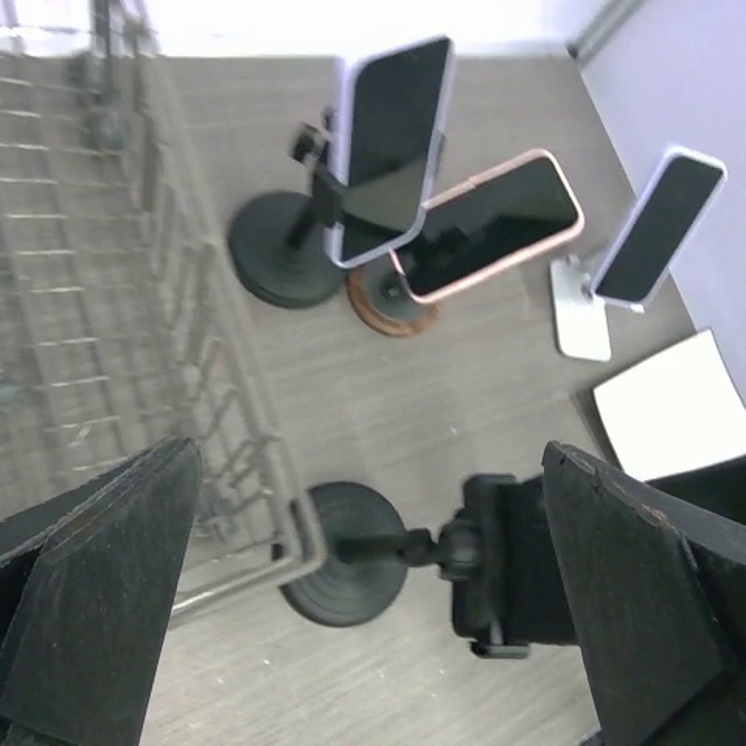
Check whether the phone @ (518, 210) measures more than 17 cm from side to side. Reply YES or NO.
Answer: NO
Looking at this photo, what's the depth of the phone @ (518, 210)? Measure in cm. Use a full sentence.
Answer: The camera depth at the phone @ (518, 210) is 48.4 cm.
Okay, and how long is the phone @ (518, 210)? Measure in cm. Use a full sentence.
Answer: The longest side of the phone @ (518, 210) is approximately 15.0 cm.
how far apart the black stand @ (283, 268) and the phone @ (518, 210)
Measure in cm. Use a full sentence.
Answer: The straight-line distance between the black stand @ (283, 268) and the phone @ (518, 210) is 20.1 cm.
